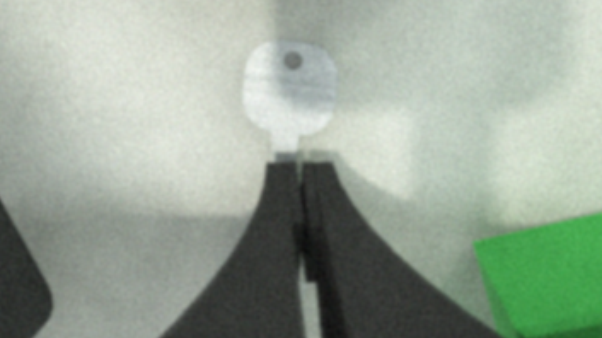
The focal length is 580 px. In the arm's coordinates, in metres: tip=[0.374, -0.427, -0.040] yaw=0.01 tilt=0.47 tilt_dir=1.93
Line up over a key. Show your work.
Key: pixel (290, 93)
Spot straight below the gripper: (300, 179)
Error right in the image ≈ -0.002 m
Error up in the image ≈ 0.020 m
Image right, in the arm's axes = (cos(yaw), sin(yaw)) = (cos(0.01), sin(0.01)) = (1.000, 0.010)
Image up, in the arm's axes = (-sin(yaw), cos(yaw)) = (-0.010, 1.000)
Move = error right * image right + error up * image up = -0.002 * (1.000, 0.010) + 0.020 * (-0.010, 1.000) = (-0.002, 0.020) m
New position = tip + move = (0.374, -0.427) + (-0.002, 0.020) = (0.372, -0.407) m
Distance to move = sqrt((-0.002)^2 + 0.020^2) = 0.02010 m
Lined up before the move (within 0.02 m)? 0.02010 >= 0.02, so no
